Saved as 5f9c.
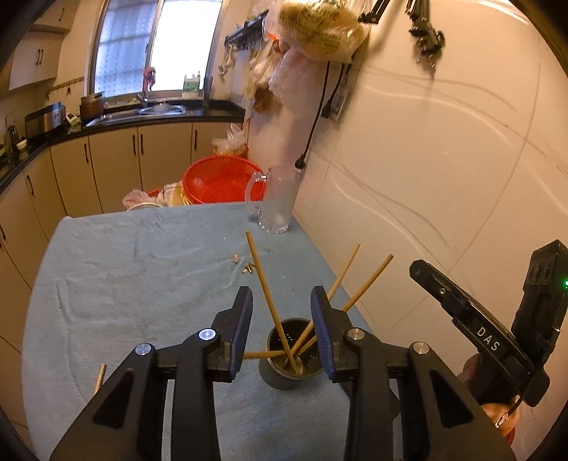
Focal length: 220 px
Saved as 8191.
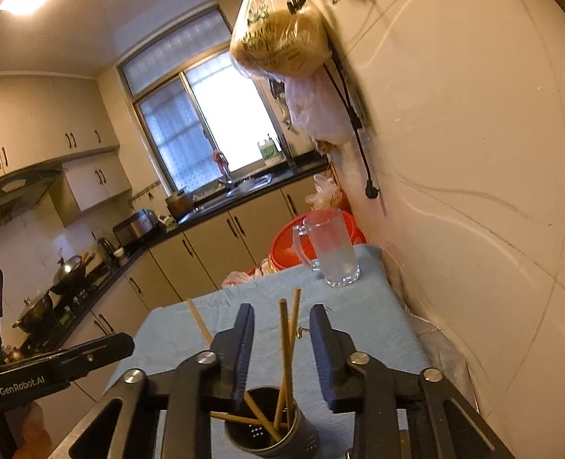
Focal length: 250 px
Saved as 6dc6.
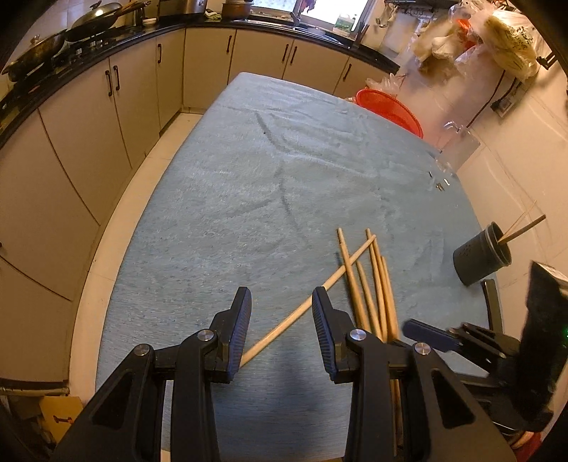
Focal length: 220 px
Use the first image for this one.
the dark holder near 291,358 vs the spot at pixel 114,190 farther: the spot at pixel 114,190
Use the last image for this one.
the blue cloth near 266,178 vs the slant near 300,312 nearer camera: the slant
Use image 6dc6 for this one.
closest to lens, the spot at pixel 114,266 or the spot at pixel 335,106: the spot at pixel 335,106
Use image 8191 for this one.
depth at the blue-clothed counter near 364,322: 14.9 inches
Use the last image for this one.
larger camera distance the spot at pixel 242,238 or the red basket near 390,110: the red basket near 390,110
